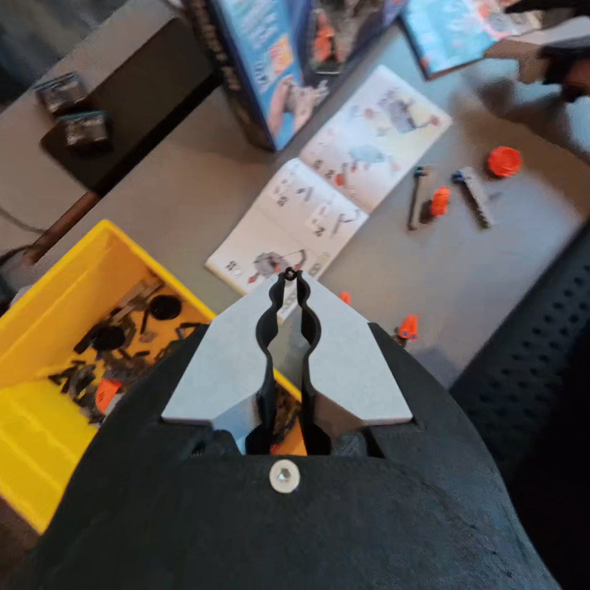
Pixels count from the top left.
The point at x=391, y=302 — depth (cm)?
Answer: approx. 33 cm
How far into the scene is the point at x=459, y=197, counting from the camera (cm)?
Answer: approx. 35 cm
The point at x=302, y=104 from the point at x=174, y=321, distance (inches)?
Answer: approx. 12 in
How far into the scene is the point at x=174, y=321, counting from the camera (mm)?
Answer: approx. 316 mm
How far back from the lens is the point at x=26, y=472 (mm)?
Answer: approx. 217 mm
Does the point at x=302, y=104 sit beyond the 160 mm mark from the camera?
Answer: yes
